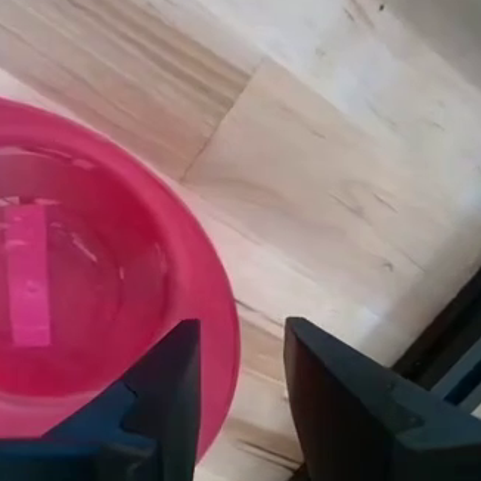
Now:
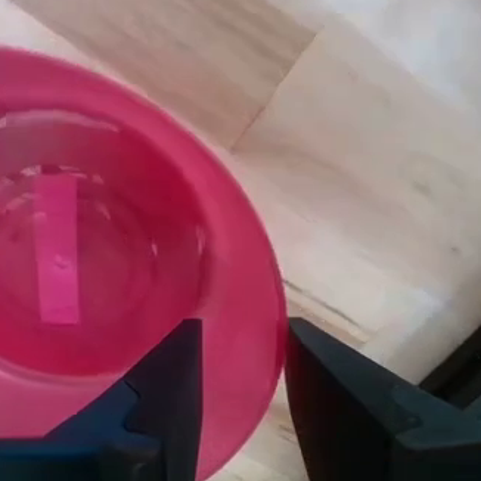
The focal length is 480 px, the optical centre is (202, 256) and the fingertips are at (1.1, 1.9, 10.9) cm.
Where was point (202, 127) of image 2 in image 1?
[153, 160]
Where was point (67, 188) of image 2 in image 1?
[36, 217]
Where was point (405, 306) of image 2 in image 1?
[347, 319]
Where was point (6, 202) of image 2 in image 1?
out of view
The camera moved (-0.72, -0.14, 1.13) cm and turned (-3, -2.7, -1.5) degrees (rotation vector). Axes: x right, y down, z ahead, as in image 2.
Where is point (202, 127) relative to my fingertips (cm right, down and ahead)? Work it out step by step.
In image 1: (153, 160)
Lens distortion: small
Corrected for the turn = (153, 160) rotated by (3, 2.7, 1.5) degrees = (178, 133)
Shift in x = 178 - 202 = -24 px
Pixels from centre = 178 - 202 = -24 px
Depth = (focal length * move right - pixels from centre * move ahead) / shift = (480 * (-0.72) - (-24) * 1.13) / (-24) = (-345.6 - (-27.12)) / (-24) = -318.48 / (-24) = 13.3 cm
Right of the camera = (x - centre x) * depth / focal length = (202 - 202) * 13.3 / 480 = 0.0 cm
Down from the camera = (y - centre y) * depth / focal length = (127 - 256) * 13.3 / 480 = -3.6 cm
Offset = (right, down, depth) - fingertips = (0.0, -3.6, 13.3) - (1.1, 1.9, 10.9) = (-1.1, -5.5, 2.4) cm
Between the fingers? no
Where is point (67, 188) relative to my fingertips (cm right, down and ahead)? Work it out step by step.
In image 1: (36, 217)
Lens distortion: small
Corrected for the turn = (36, 217) rotated by (3, 2.7, 1.5) degrees = (61, 188)
Shift in x = 61 - 67 = -6 px, too small to triangulate
Estimated depth ~ 13.2 cm
Right of the camera = (x - centre x) * depth / focal length = (67 - 202) * 13.2 / 480 = -3.7 cm
Down from the camera = (y - centre y) * depth / focal length = (188 - 256) * 13.2 / 480 = -1.9 cm
Offset = (right, down, depth) - fingertips = (-3.7, -1.9, 13.2) - (1.1, 1.9, 10.9) = (-4.8, -3.8, 2.3) cm
Between the fingers? no
